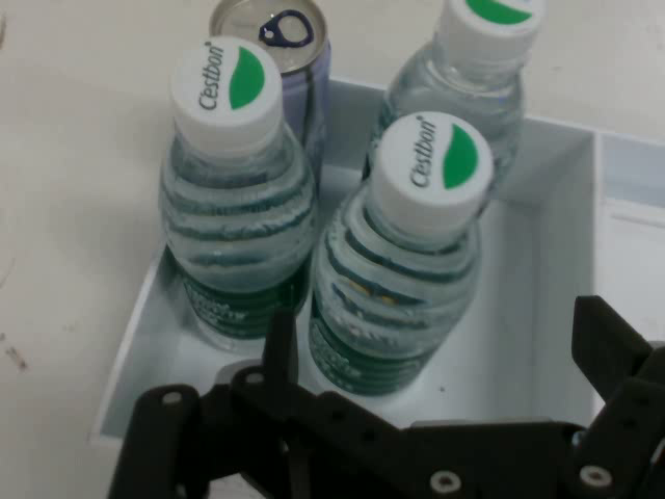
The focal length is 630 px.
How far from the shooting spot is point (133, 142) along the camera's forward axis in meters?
0.382

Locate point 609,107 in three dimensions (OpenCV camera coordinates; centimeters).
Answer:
(18.8, -9.6, 43.2)

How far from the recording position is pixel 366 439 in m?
0.109

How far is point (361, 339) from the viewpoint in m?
0.228

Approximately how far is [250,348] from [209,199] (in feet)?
0.412

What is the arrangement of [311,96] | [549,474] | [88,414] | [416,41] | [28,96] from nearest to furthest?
[549,474], [311,96], [88,414], [28,96], [416,41]

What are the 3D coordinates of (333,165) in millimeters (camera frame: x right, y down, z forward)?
(0, -51, 382)

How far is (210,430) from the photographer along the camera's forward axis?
13.0 centimetres

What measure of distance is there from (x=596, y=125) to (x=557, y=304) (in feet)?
0.539

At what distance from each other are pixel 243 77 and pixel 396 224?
6.0 centimetres

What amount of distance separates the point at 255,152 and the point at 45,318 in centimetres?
20.1

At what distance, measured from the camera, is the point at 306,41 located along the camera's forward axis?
0.256 metres

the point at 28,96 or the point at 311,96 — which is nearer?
the point at 311,96

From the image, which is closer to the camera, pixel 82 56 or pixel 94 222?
pixel 94 222

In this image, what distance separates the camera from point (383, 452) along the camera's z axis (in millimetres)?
103

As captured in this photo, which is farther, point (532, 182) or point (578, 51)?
point (578, 51)

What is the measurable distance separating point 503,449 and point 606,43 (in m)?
0.428

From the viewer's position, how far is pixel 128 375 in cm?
25.5

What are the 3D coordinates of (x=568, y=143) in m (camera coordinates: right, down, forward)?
(0.123, -0.055, 0.331)

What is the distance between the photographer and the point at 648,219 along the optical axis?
0.299 meters

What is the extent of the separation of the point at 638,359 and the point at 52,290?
290mm

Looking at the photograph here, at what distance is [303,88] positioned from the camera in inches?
10.25

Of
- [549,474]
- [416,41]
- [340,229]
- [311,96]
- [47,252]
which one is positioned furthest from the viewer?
[416,41]
